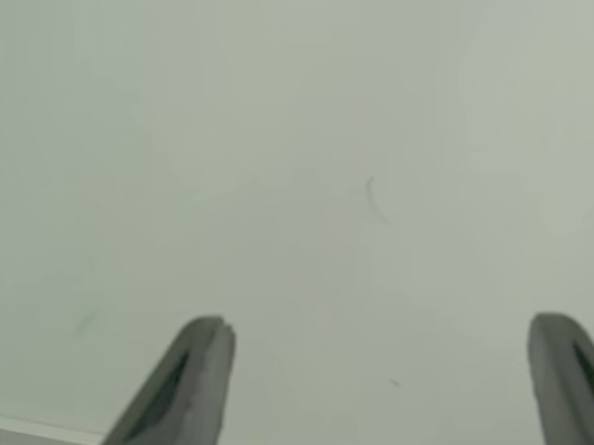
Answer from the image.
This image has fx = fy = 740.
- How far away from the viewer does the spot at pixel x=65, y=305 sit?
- 643mm
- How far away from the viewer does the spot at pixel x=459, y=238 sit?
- 598mm
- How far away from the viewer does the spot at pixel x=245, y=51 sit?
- 545mm
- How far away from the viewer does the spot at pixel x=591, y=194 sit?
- 575mm
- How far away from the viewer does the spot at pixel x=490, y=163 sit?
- 569mm
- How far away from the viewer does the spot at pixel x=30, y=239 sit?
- 617mm
